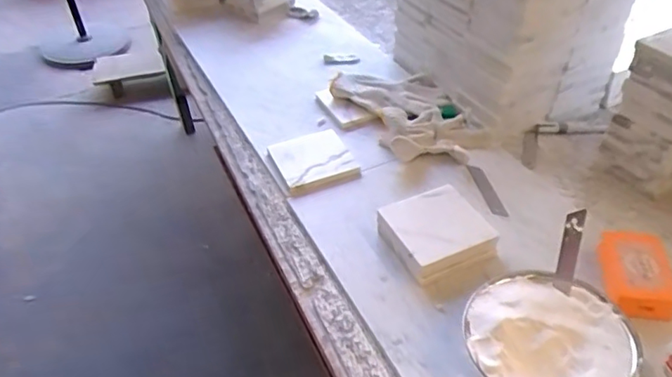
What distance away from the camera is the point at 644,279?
552 millimetres

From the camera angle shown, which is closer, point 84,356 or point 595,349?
point 595,349

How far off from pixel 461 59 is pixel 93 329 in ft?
4.449

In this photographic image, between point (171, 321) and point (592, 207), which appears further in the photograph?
point (171, 321)

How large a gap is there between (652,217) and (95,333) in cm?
151.4

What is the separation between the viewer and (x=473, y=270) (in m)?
0.621

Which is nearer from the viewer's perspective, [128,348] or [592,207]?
[592,207]

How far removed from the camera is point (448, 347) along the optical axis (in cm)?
53.7

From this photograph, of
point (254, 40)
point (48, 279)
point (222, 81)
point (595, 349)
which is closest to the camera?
point (595, 349)

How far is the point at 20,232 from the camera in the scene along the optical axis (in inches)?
77.75

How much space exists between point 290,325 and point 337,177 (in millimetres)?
874

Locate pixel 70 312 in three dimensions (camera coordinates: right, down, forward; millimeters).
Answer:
(-800, 376, 1712)

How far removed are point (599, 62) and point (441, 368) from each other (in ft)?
1.760

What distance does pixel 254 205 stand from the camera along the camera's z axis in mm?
744

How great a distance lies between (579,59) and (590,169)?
0.525 ft

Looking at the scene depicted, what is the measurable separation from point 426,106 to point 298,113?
0.203 metres

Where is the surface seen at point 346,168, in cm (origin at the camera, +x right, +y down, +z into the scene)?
(1.4, -2.7, 75.8)

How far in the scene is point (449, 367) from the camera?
20.55 inches

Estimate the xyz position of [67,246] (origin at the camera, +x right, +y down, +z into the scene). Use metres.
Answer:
(-0.915, 0.201, 1.947)

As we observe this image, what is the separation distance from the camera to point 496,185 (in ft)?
2.398

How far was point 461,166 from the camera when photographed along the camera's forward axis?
2.464ft

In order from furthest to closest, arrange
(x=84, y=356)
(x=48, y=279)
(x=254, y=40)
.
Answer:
(x=48, y=279)
(x=84, y=356)
(x=254, y=40)

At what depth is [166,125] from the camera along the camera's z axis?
244.6 cm
